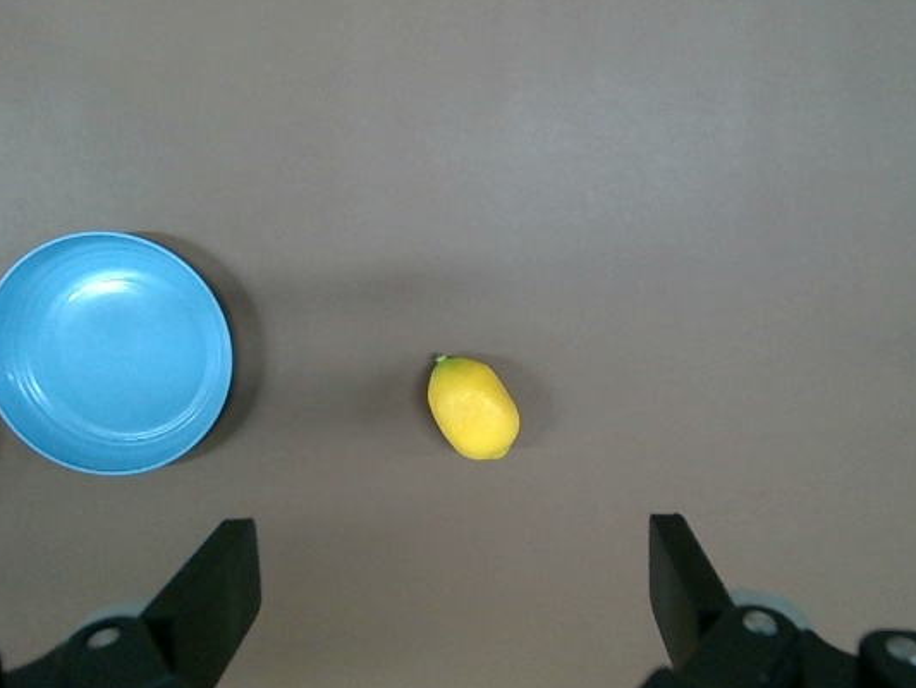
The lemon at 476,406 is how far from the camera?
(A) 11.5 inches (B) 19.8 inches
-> (B) 19.8 inches
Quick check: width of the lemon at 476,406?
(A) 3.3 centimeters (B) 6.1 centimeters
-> (B) 6.1 centimeters
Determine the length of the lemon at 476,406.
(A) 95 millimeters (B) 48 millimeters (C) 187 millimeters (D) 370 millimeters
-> (A) 95 millimeters
